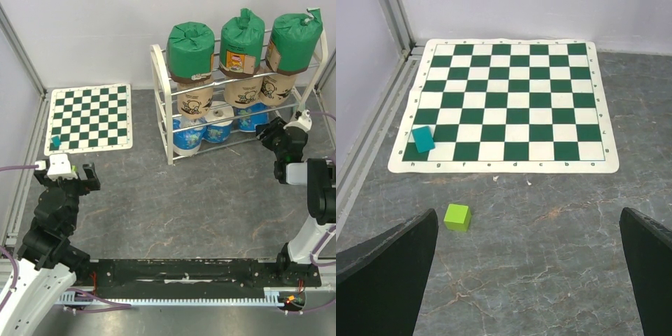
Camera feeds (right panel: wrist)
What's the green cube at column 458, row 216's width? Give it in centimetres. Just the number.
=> 3.2
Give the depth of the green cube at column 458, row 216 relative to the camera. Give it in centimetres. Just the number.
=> 38.6
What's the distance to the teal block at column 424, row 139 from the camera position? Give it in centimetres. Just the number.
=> 46.6
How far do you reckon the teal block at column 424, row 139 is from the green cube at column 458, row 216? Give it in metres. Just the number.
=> 0.148
